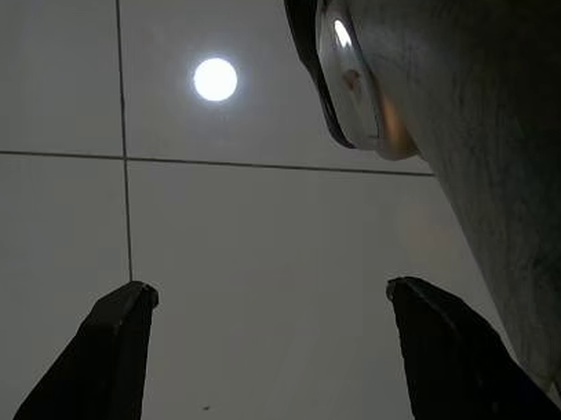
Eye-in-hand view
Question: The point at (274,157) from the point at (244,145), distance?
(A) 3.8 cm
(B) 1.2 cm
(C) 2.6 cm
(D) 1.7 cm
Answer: (A)

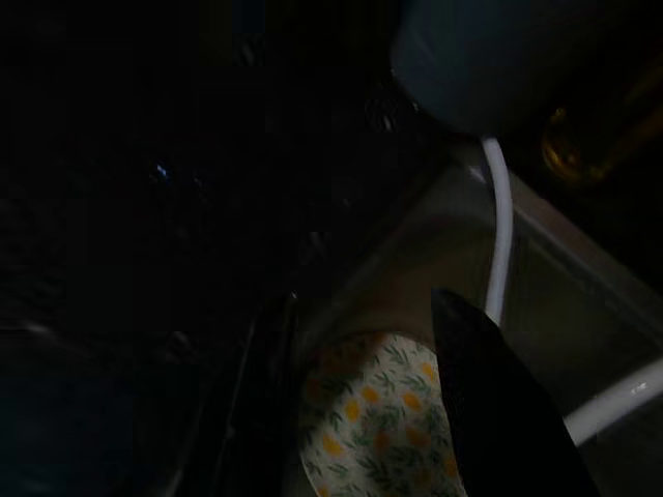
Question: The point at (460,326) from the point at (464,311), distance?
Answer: 0.5 cm.

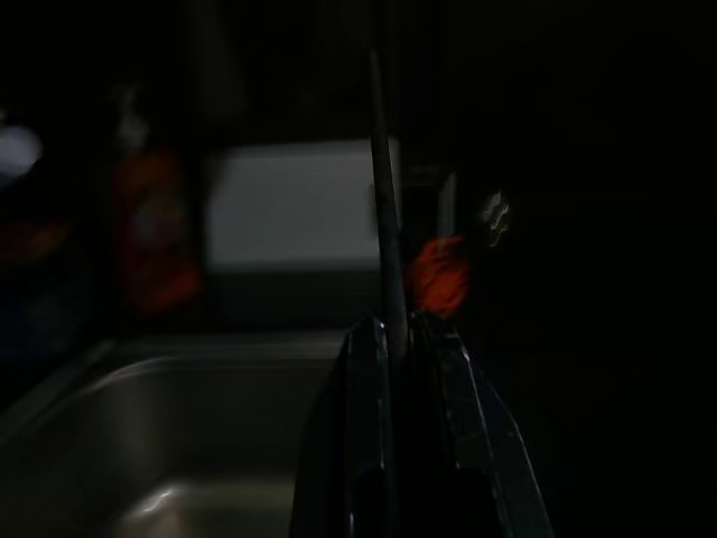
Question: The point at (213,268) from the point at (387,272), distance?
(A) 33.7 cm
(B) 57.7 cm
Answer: (B)

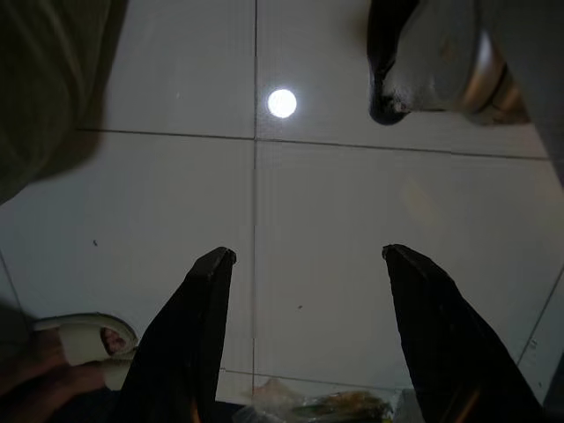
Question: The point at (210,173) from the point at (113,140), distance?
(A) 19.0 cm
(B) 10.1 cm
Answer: (A)

